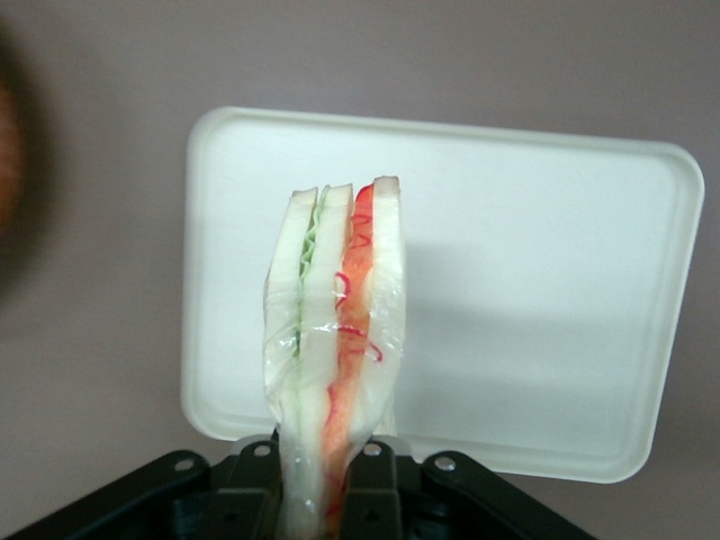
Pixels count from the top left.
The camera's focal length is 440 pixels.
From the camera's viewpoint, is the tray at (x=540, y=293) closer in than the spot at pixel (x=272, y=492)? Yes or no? No
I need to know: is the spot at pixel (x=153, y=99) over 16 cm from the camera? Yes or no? Yes
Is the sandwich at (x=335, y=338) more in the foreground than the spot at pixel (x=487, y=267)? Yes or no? Yes
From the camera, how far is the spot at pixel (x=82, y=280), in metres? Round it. I'd say 0.36 m.
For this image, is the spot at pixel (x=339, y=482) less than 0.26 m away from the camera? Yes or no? Yes
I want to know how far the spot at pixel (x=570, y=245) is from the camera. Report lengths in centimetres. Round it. Approximately 33 cm.
